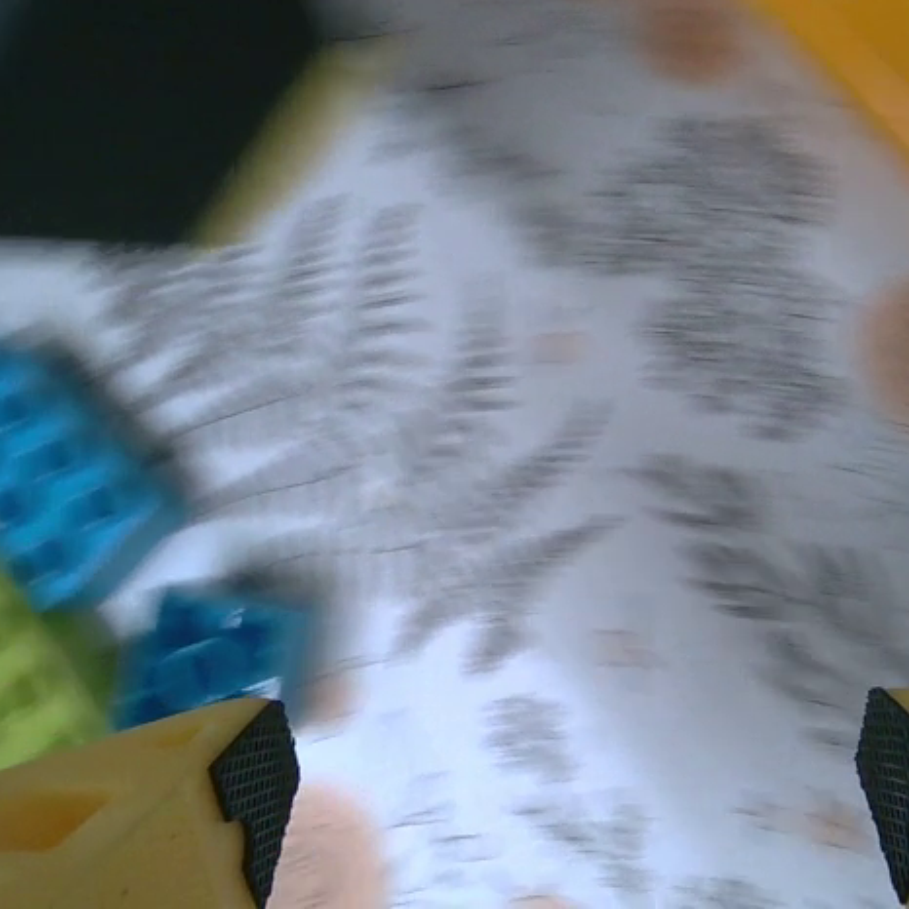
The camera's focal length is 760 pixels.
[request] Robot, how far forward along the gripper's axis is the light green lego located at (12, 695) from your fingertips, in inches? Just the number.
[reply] 2.4
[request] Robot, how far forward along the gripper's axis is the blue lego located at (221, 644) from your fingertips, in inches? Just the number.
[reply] 2.6
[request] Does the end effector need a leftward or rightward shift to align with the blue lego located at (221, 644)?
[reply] left
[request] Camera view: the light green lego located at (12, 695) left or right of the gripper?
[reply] left
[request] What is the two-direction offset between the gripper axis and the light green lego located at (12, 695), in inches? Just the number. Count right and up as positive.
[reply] [-5.0, -2.1]
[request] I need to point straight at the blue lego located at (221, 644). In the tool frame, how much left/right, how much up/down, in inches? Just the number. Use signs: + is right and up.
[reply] [-3.1, -1.6]
